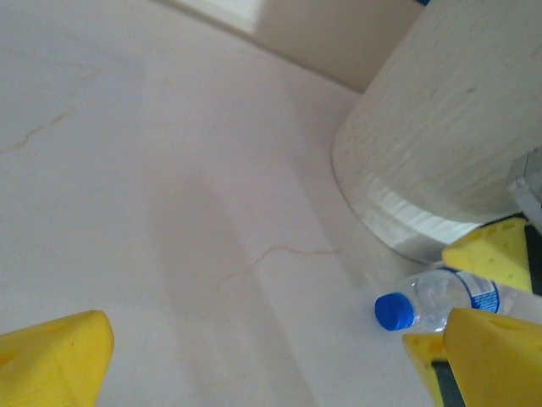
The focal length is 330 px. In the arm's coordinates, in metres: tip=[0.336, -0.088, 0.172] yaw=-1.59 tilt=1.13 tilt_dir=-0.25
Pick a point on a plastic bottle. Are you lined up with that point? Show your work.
Plastic bottle: pixel (424, 298)
Where the gripper would land, going straight down: (168, 391)
Gap right in the picture: about 0.203 m
Gap up in the picture: about 0.077 m
Picture right, in the arm's axes = (cos(yaw), sin(yaw)) = (cos(-1.59), sin(-1.59)) = (-0.019, -1.000)
Picture up, in the arm's axes = (-sin(yaw), cos(yaw)) = (1.000, -0.019)
Move = gap right * picture right + gap up * picture up = 0.203 * (-0.019, -1.000) + 0.077 * (1.000, -0.019) = (0.073, -0.204) m
New position = tip + move = (0.336, -0.088) + (0.073, -0.204) = (0.409, -0.292) m
Length of the move = sqrt(0.073^2 + (-0.204)^2) = 0.217 m
Lined up (within 0.02 m)? 0.217 >= 0.02, so no
